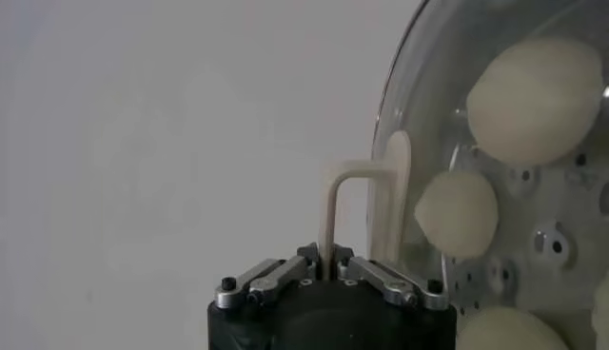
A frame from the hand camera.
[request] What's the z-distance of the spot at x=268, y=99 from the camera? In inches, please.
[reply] Depth: 17.4 in.
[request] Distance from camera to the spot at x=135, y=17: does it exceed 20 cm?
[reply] Yes
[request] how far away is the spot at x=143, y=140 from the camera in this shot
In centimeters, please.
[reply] Maybe 44.8 cm.
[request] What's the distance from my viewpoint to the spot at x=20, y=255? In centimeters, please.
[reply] 47.8 cm.
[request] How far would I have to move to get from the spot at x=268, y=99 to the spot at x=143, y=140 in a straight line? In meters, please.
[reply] I get 0.190 m.
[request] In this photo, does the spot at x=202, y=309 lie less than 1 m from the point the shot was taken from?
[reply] Yes
